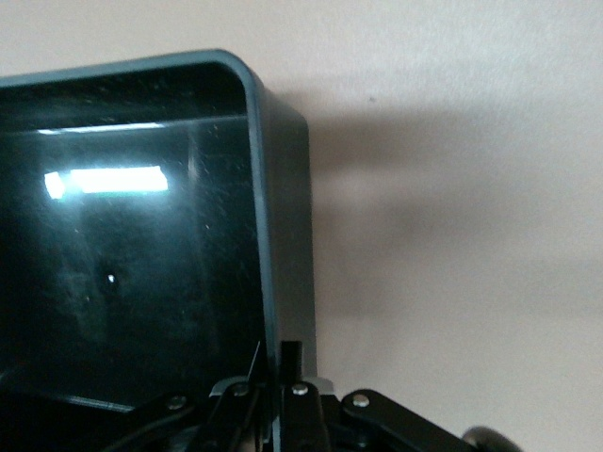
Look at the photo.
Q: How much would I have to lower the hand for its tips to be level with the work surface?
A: Roughly 0.08 m.
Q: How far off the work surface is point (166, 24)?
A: Roughly 0.00 m.
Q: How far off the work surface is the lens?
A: Roughly 0.21 m.
